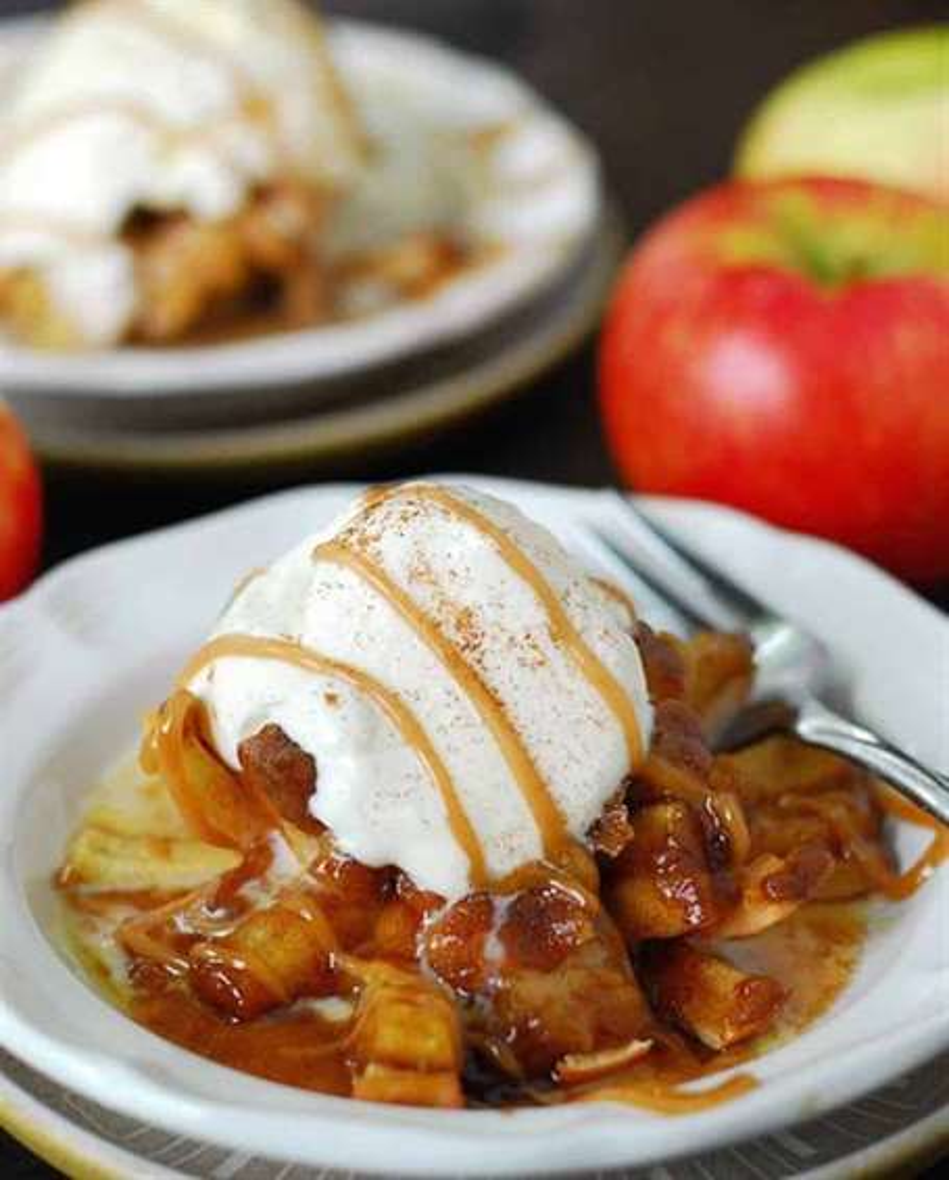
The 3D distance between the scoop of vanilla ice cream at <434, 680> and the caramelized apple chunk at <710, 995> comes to six centimetres.
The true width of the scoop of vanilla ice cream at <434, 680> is six centimetres.
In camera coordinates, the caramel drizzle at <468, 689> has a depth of forty-six centimetres.
